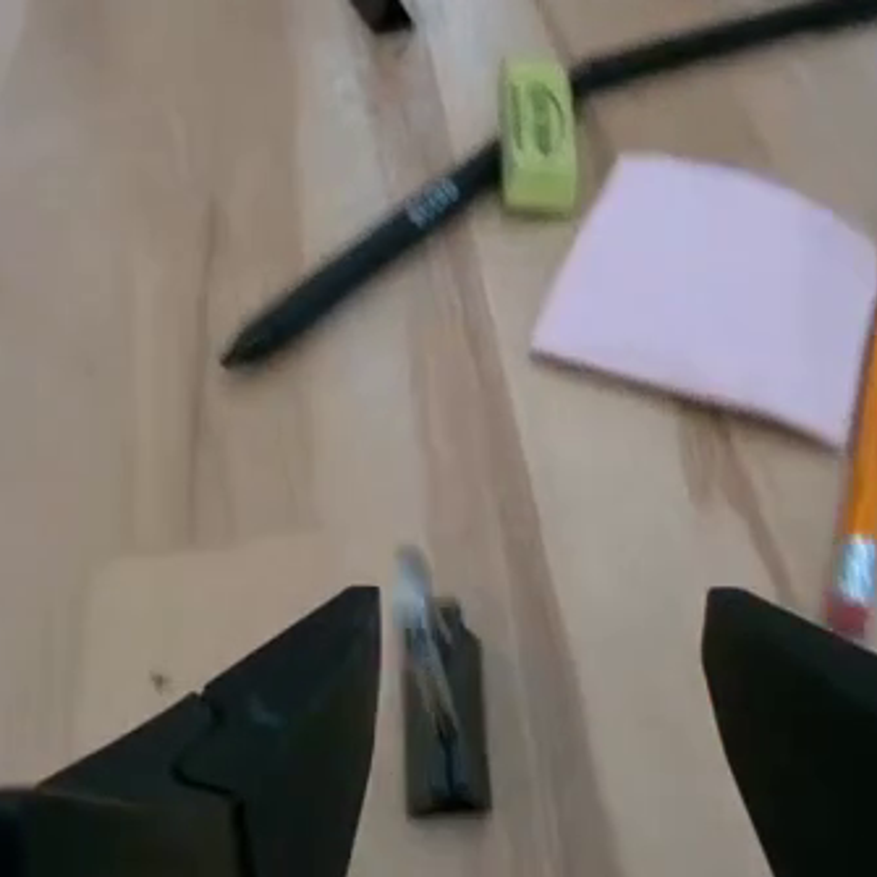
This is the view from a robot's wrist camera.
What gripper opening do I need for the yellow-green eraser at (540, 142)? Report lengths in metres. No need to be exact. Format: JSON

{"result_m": 0.02}

